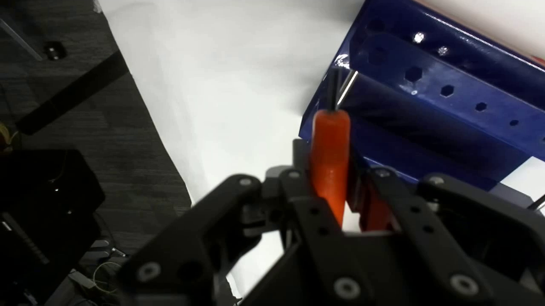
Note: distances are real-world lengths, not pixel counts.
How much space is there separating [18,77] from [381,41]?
1.885m

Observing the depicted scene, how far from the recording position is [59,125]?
1657 mm

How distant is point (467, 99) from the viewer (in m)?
0.183

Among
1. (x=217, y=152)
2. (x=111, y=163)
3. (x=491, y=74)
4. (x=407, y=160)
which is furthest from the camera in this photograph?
(x=111, y=163)

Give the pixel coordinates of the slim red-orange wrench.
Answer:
(331,146)

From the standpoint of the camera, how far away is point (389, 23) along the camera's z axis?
0.202 metres

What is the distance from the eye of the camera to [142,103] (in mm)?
1469

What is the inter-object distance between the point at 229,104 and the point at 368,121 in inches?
4.98

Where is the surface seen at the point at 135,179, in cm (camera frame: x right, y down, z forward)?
(-80.1, 17.3, 178.3)

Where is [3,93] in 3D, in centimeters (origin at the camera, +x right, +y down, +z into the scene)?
(-138.5, -28.7, 158.5)

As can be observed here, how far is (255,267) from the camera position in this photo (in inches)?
17.10

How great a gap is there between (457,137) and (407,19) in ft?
0.388

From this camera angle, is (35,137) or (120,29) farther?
(35,137)

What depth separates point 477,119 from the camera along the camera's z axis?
190 millimetres

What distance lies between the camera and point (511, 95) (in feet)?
0.584

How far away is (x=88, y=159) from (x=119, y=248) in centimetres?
80.8

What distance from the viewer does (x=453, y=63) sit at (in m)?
0.209

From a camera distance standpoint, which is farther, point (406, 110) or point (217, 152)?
point (217, 152)
